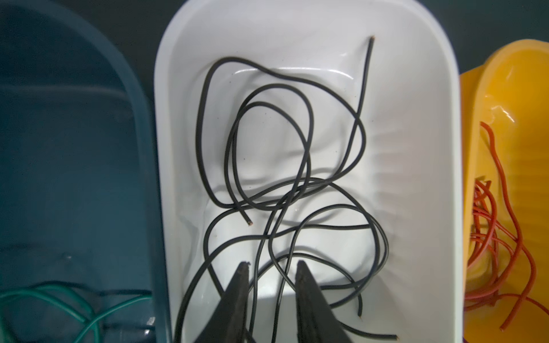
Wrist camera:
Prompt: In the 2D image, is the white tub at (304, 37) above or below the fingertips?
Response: The white tub at (304, 37) appears above the fingertips in the 2D image.

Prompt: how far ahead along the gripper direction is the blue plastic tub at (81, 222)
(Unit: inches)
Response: 1.7 in ahead.

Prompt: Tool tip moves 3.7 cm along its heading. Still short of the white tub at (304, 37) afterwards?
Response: yes

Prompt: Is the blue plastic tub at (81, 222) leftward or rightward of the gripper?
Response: The blue plastic tub at (81, 222)? left.

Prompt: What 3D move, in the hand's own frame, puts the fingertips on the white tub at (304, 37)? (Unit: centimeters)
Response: Move the gripper 2.4 cm to the right, 10.1 cm up and 8.5 cm forward.

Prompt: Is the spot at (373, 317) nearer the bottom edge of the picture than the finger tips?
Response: Yes.

